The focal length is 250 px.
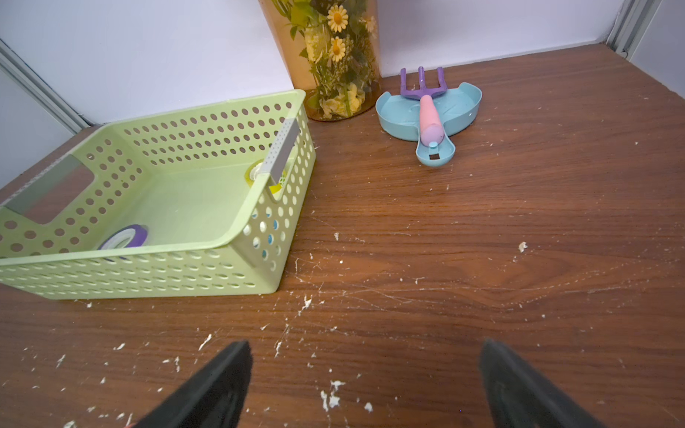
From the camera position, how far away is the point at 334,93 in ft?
1.25

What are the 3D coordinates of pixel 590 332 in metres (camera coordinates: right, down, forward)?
(0.166, 0.074, 0.157)

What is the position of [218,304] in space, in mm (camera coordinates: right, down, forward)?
(-116, 80, 241)

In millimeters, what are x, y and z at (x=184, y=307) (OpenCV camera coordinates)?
(-153, 85, 249)

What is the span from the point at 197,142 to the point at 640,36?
70.5 cm

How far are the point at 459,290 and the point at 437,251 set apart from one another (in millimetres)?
37

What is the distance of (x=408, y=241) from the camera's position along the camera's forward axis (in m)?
0.23

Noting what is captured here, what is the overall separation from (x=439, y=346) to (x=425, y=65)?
473mm

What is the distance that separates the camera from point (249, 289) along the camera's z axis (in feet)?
0.74

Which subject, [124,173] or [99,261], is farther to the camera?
[124,173]

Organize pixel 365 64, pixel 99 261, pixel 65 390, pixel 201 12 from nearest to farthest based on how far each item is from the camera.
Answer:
pixel 99 261, pixel 65 390, pixel 365 64, pixel 201 12

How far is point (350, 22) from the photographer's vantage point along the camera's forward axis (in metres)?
0.33

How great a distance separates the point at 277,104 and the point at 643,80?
486mm

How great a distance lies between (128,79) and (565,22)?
0.87 meters

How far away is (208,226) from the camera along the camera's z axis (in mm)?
318

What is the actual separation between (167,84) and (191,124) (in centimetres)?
33.2

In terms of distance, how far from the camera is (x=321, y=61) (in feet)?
1.15

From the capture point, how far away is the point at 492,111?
0.34 metres

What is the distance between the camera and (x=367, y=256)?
0.772 ft

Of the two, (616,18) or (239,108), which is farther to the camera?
(616,18)

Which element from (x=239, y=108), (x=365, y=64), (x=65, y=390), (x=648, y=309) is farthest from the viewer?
(x=365, y=64)

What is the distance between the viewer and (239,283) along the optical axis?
21.6 centimetres

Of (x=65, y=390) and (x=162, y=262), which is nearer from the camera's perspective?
(x=162, y=262)
